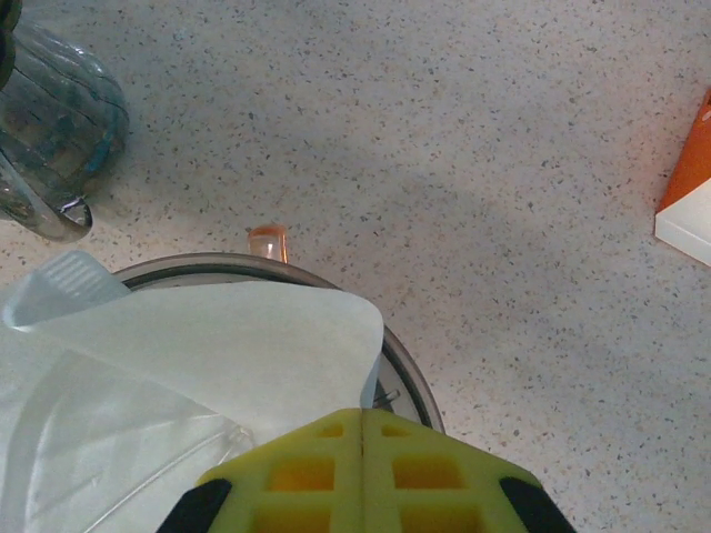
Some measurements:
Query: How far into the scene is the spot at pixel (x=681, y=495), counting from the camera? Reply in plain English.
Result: Roughly 10.5 inches from the viewpoint.
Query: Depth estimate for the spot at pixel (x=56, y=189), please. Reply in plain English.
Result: That's 8.7 inches.
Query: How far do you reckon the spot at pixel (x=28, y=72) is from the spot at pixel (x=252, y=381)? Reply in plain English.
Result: Somewhere around 7.4 inches.
